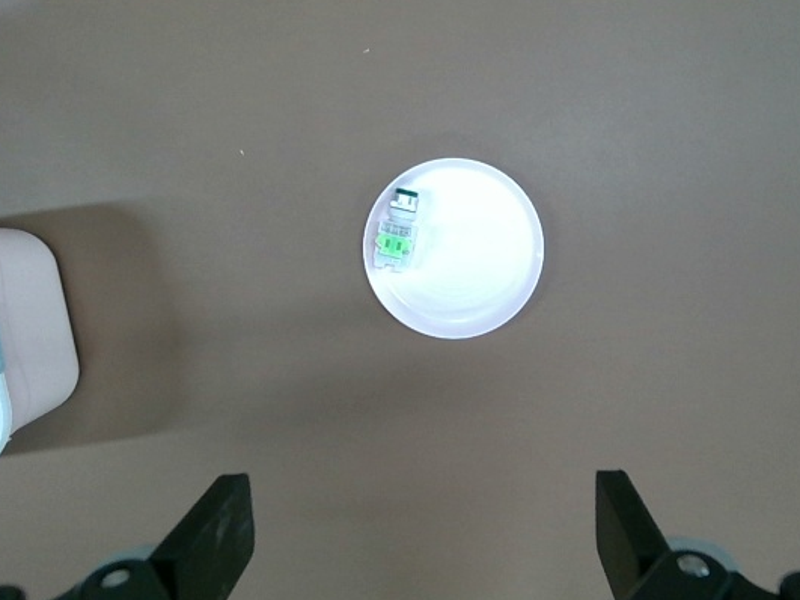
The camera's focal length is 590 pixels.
### Going 200 mm along the direction the fingers point: short of the plate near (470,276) still?
Yes.

### Compute the lateral displacement of the plate from the center of the fingertips. A rough figure will do.
23 mm right.

